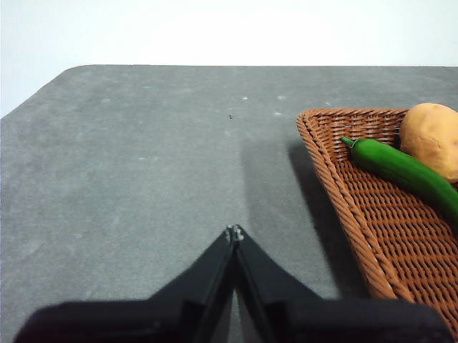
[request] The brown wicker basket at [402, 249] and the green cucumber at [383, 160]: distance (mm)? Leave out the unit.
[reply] 104
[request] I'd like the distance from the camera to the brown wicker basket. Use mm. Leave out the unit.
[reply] 266
